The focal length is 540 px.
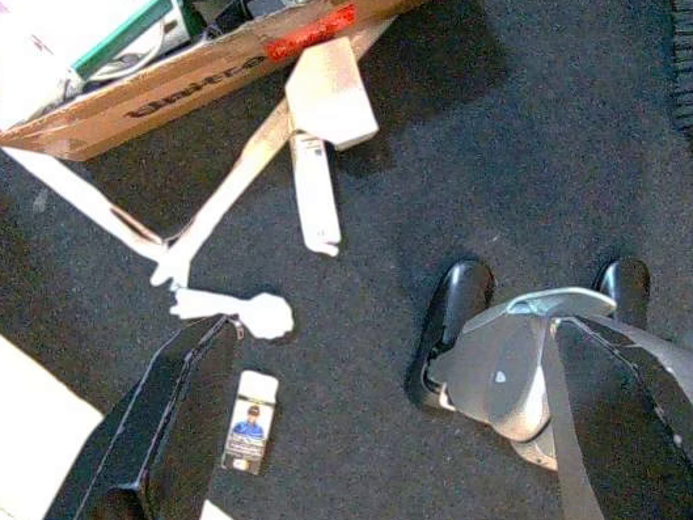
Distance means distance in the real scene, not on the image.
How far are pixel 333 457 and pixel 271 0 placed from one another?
539 mm

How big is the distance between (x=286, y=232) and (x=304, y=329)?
12.2 centimetres

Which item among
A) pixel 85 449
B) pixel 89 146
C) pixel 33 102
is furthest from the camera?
pixel 89 146

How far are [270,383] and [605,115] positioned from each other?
53.2cm

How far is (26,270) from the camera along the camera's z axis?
2.120 feet

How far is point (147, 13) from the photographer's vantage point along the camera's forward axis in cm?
49.0

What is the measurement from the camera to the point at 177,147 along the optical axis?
627 mm

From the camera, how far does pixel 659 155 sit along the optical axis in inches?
25.60

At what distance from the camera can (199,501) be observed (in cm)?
8.6

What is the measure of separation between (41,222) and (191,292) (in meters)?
0.196

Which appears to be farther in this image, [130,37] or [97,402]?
[97,402]

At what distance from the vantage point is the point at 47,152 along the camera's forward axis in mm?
542

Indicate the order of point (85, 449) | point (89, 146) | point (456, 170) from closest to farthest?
point (85, 449) → point (89, 146) → point (456, 170)

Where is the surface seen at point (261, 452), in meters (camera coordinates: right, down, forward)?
(-0.104, 0.239, 0.659)

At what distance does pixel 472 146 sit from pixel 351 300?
0.787 ft

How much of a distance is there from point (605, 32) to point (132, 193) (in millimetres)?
602

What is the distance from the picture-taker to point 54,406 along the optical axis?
67.0 centimetres

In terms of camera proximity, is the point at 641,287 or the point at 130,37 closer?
the point at 130,37

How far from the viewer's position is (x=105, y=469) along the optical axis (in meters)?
0.066

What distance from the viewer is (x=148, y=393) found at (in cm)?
7.7

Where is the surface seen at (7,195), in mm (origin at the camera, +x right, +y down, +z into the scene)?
(-399, -76, 636)

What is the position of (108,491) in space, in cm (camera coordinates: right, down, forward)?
(-2.8, 2.8, 6.4)
